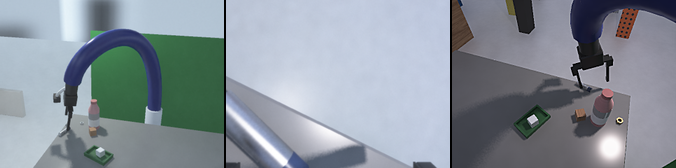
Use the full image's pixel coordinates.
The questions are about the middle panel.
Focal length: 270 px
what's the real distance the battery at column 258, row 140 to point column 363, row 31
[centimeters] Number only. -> 76.0
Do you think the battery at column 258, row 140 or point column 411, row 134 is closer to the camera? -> battery at column 258, row 140
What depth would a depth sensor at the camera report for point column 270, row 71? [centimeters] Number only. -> 76.8
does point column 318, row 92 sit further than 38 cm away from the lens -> Yes.
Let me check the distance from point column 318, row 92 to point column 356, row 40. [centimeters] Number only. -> 21.0
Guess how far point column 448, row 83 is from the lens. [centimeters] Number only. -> 95.6
